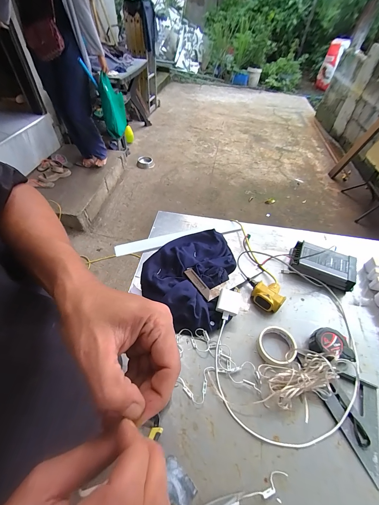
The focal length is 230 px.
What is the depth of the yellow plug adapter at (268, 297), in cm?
65.9
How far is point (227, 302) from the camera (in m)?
0.597
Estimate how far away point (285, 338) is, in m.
0.556
